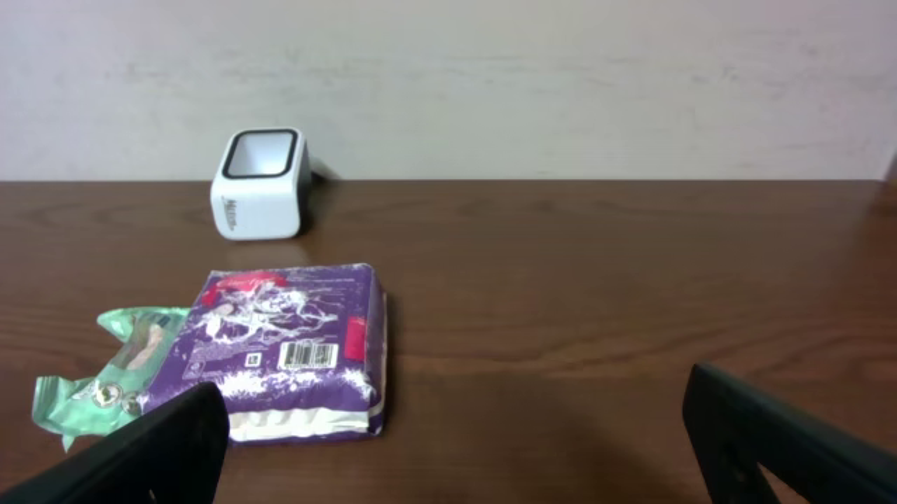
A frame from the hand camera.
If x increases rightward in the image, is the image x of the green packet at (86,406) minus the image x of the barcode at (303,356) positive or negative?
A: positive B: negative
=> B
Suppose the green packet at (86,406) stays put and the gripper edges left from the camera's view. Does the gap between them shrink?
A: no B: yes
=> B
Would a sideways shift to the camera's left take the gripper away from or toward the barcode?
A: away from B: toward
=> B
